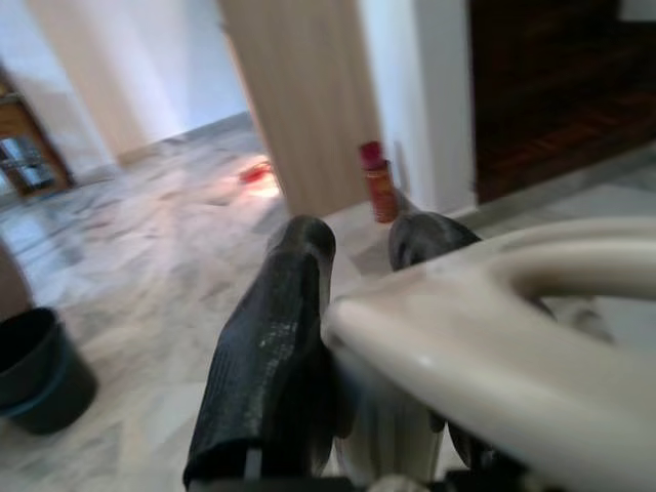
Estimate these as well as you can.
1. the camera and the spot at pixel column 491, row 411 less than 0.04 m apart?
no
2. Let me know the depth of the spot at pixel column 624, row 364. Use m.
0.075 m
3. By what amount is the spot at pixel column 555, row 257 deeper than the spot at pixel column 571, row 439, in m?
0.041 m
